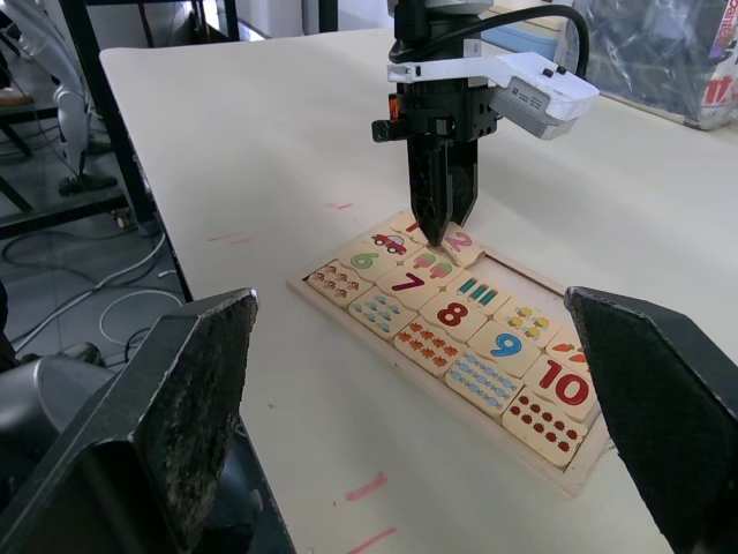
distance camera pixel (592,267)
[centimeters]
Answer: 31.9 centimeters
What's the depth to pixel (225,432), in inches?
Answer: 3.2 inches
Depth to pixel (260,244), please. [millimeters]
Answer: 330 millimeters
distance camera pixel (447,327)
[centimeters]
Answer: 26.9 centimeters
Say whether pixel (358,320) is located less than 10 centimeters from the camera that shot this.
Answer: No
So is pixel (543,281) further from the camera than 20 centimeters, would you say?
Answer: Yes
